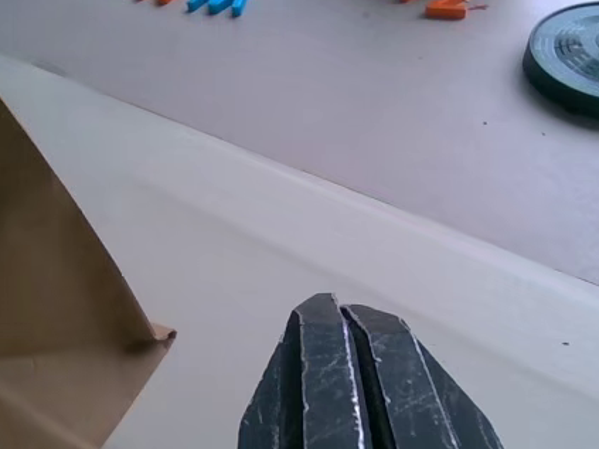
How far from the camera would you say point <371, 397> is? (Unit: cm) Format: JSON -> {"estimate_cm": 6.8}
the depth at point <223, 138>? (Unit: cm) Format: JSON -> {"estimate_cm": 34.4}
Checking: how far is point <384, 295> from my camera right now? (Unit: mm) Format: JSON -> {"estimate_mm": 253}
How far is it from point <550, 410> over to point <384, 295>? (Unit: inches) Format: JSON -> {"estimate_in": 3.2}
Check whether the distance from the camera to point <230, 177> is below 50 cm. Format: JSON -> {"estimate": true}
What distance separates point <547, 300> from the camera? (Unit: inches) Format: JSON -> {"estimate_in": 9.6}
